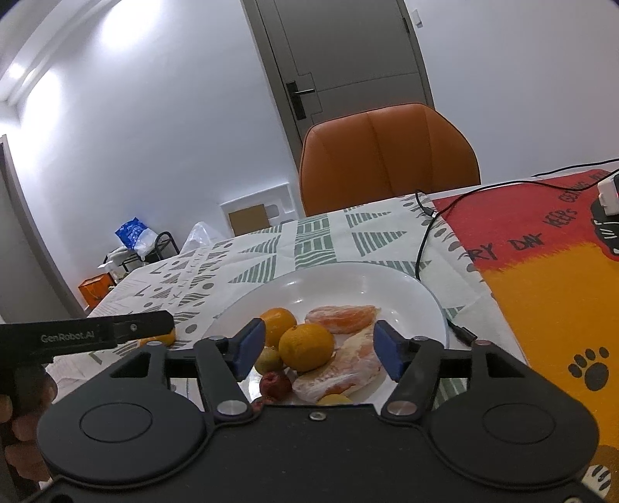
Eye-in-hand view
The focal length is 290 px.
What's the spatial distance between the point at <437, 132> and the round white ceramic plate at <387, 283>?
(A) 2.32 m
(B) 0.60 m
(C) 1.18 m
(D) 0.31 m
(B) 0.60 m

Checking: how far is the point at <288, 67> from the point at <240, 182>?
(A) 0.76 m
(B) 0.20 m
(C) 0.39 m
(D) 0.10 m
(A) 0.76 m

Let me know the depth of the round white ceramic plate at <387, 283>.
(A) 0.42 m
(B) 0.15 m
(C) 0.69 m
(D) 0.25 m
(D) 0.25 m

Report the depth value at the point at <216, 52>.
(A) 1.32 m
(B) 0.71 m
(A) 1.32 m

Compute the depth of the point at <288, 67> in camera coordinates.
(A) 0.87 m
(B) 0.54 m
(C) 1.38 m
(C) 1.38 m

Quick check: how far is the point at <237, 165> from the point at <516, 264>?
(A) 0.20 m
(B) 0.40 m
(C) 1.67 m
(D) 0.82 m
(C) 1.67 m

